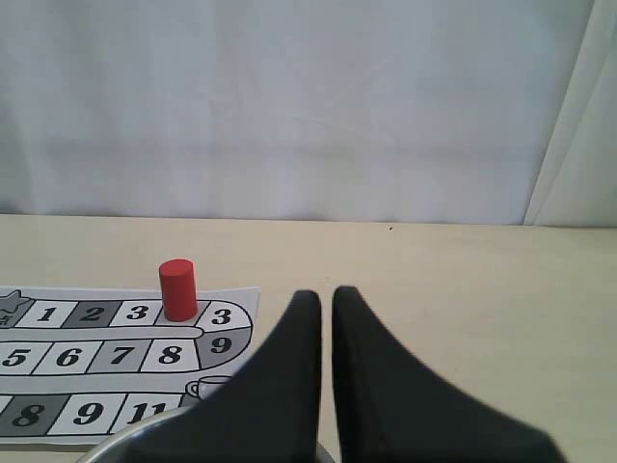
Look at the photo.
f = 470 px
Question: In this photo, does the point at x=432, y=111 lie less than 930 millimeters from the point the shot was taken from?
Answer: Yes

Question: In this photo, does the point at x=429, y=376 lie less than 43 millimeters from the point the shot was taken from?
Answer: No

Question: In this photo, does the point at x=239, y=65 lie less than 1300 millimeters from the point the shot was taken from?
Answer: Yes

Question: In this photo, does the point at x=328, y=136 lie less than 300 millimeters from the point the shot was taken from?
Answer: No

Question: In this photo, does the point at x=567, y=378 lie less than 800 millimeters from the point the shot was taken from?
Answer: Yes

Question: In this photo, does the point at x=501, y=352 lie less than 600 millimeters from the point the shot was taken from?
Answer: Yes

